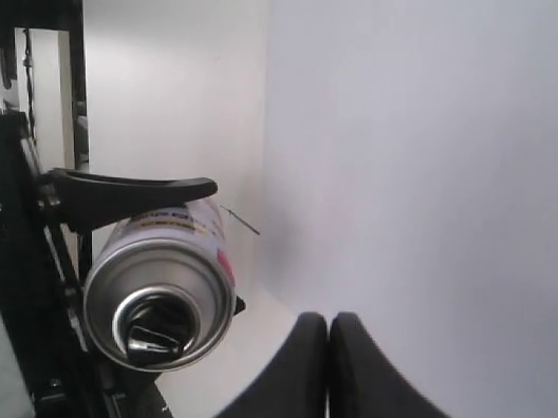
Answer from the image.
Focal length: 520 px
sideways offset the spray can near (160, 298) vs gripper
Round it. left by 6 cm
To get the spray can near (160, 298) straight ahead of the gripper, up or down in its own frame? down
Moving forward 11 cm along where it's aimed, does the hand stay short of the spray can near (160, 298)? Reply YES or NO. NO
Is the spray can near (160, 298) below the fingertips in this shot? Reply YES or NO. NO
